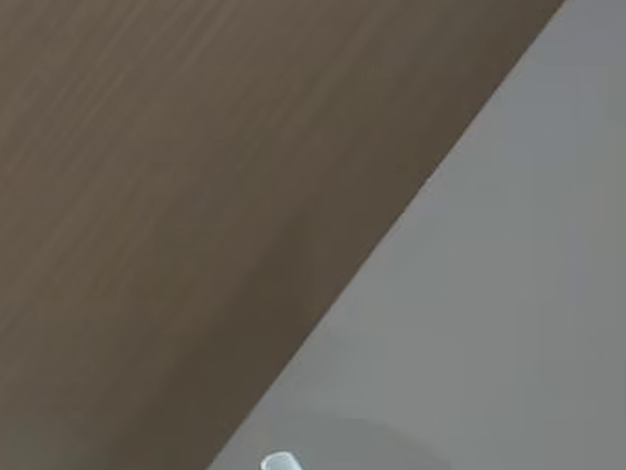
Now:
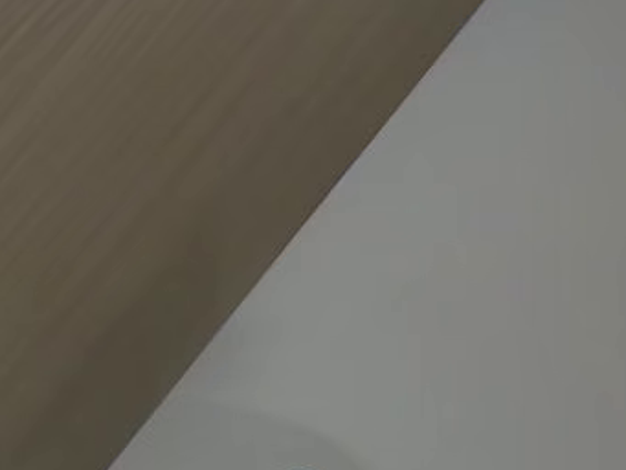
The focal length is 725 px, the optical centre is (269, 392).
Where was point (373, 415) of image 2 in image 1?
[459, 416]
